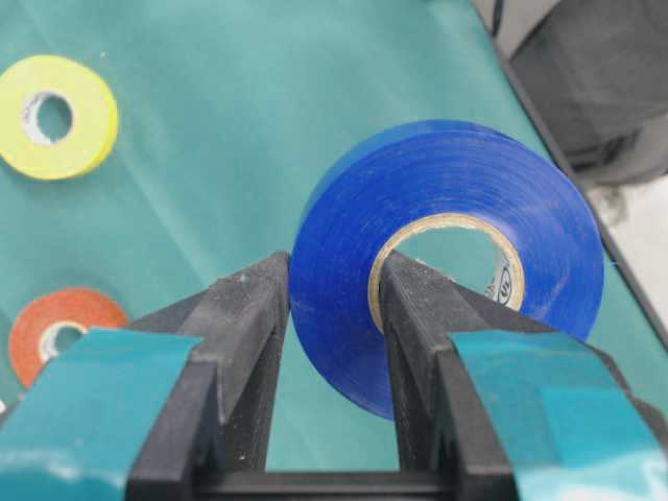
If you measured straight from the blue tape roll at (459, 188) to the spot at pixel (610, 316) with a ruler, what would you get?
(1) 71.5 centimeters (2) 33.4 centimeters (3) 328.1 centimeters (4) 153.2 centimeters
2
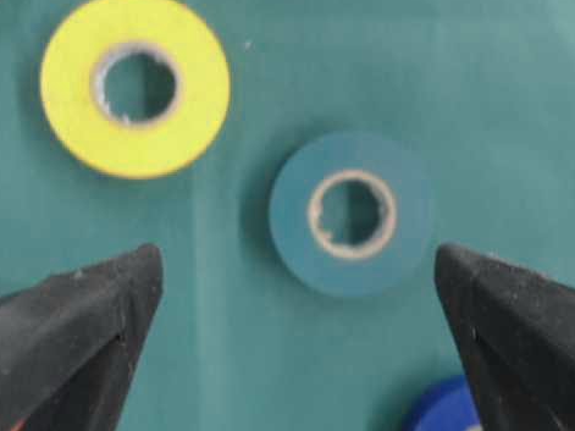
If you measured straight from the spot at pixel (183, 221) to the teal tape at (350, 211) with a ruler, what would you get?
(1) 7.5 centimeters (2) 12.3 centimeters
1
